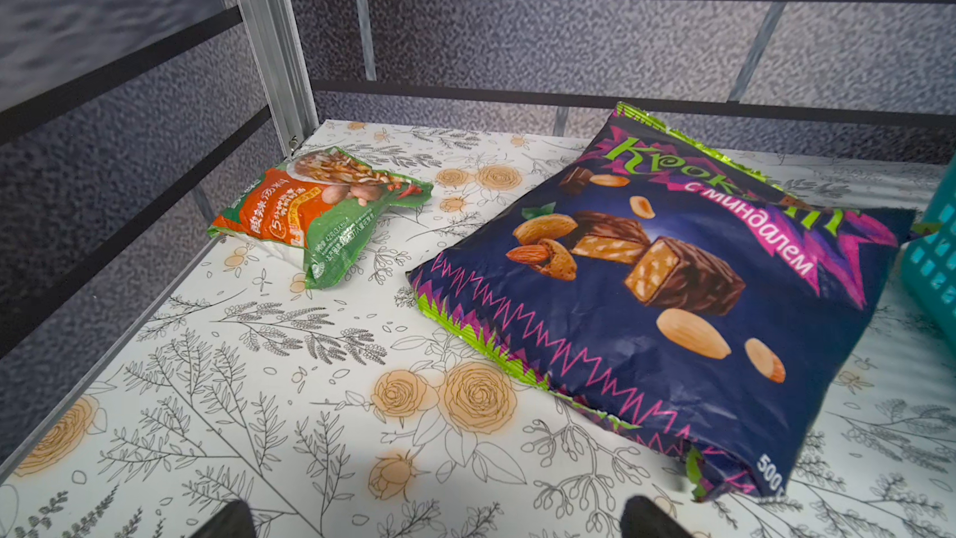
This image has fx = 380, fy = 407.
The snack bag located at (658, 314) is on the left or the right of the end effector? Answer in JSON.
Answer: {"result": "right"}
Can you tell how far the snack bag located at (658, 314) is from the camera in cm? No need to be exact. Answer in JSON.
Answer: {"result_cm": 16}
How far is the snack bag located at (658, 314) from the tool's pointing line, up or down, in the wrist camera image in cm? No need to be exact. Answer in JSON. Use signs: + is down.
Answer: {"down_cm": -1}
